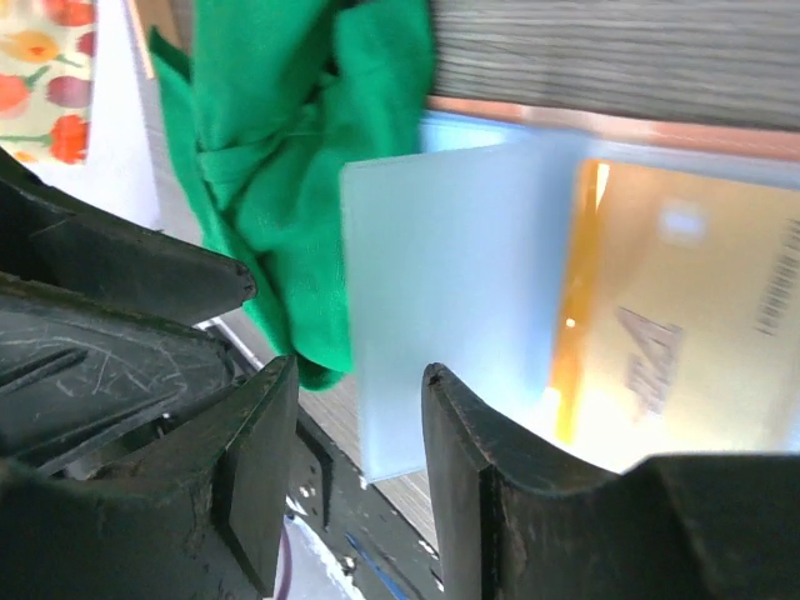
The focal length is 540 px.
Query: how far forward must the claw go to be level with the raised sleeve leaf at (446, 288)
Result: about 1.5cm
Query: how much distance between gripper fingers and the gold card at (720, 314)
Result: about 9.0cm
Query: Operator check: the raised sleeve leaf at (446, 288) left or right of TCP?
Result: right
